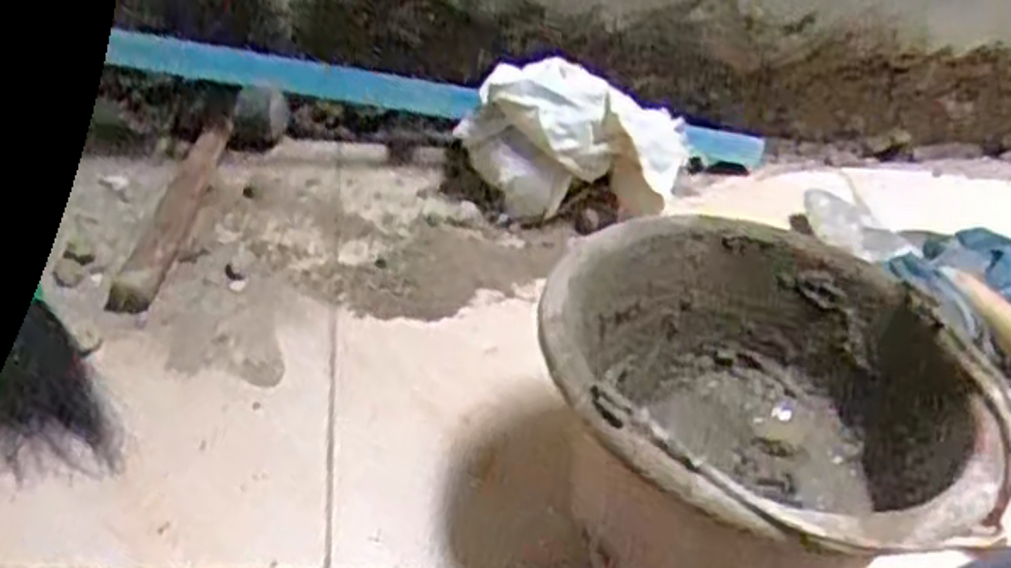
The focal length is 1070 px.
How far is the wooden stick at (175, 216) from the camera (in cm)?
86.2
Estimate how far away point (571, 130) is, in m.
0.86
